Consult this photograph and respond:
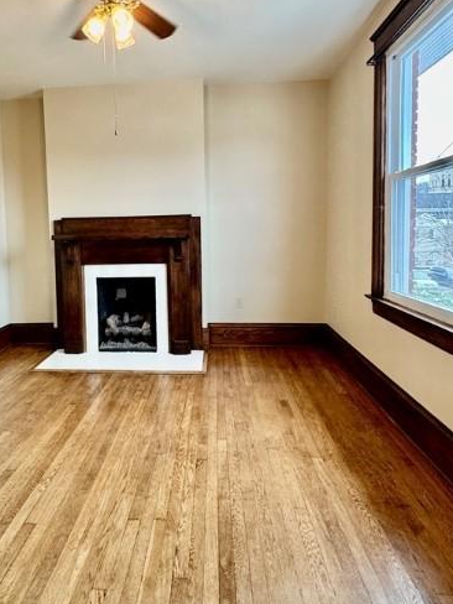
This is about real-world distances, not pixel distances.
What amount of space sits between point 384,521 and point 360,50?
3.22m

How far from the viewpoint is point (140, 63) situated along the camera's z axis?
318 cm

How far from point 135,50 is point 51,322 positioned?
9.68 feet

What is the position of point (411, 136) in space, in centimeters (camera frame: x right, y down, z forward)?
(117, -108, 258)

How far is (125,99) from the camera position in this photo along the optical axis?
3.67 meters

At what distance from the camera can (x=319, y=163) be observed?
415cm

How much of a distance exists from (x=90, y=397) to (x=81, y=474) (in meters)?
0.97

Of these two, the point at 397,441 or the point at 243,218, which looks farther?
the point at 243,218

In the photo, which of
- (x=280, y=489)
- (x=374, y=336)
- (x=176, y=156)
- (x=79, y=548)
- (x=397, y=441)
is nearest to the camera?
(x=79, y=548)

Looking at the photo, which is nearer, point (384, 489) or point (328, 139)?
point (384, 489)

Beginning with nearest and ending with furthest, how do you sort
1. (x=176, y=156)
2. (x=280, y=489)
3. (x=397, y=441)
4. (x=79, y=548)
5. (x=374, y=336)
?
(x=79, y=548), (x=280, y=489), (x=397, y=441), (x=374, y=336), (x=176, y=156)

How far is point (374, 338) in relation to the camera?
314 cm

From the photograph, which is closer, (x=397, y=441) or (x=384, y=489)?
(x=384, y=489)

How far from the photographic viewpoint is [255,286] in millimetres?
4338

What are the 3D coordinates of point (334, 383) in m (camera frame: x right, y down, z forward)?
(0.84, 0.62, 3.40)

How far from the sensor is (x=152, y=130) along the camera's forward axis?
3736 mm

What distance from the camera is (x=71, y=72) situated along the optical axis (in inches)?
128

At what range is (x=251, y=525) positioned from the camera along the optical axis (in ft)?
5.96

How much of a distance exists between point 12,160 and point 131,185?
1.47 meters

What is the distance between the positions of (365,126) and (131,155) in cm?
218

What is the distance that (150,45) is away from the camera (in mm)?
2836

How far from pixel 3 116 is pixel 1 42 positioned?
1.49 meters

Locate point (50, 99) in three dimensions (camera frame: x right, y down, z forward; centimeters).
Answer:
(-184, -212, 364)
